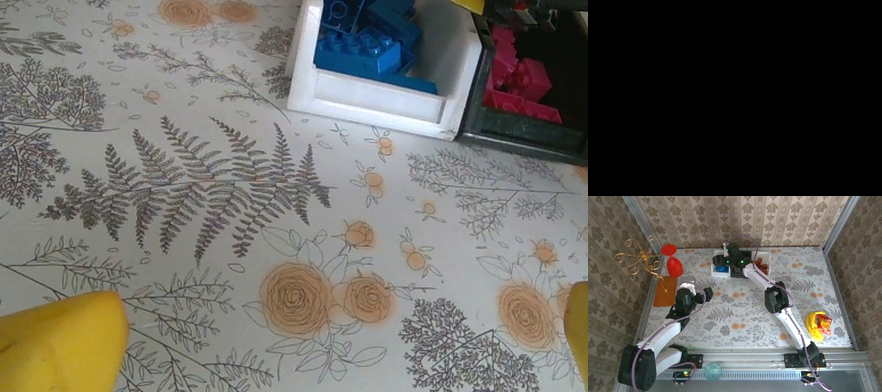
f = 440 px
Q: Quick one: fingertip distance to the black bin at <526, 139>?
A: around 273 millimeters
